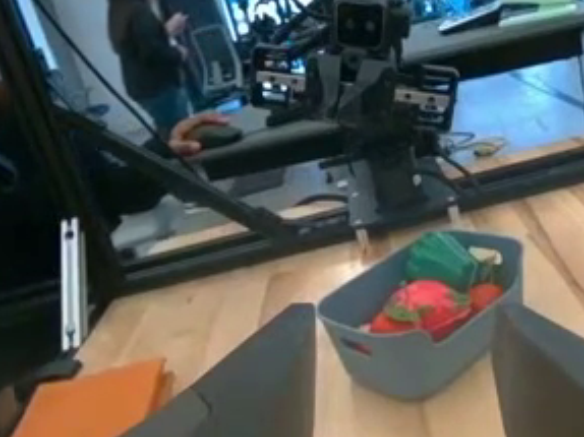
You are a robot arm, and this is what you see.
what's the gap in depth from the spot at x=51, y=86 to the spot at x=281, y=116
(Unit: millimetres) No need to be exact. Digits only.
489

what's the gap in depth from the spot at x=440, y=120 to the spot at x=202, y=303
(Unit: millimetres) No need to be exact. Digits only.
142

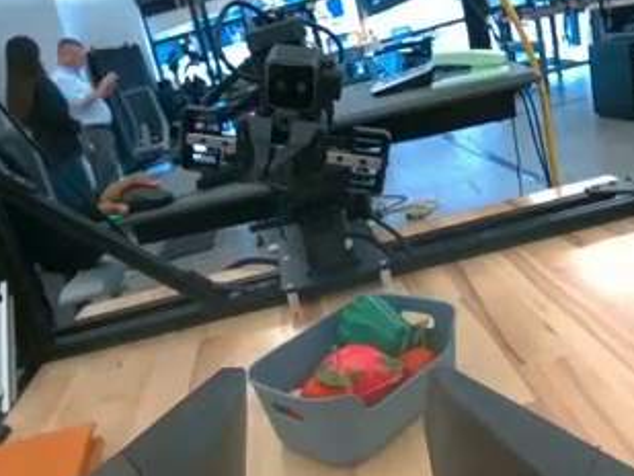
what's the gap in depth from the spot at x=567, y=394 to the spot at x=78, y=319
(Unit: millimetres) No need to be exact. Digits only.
364

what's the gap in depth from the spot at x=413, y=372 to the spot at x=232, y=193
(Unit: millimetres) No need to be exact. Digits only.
665

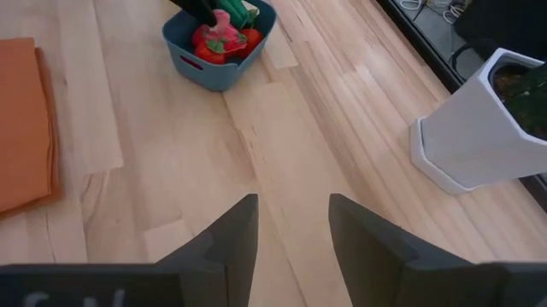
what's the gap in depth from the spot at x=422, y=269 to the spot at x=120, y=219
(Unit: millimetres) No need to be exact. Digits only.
229

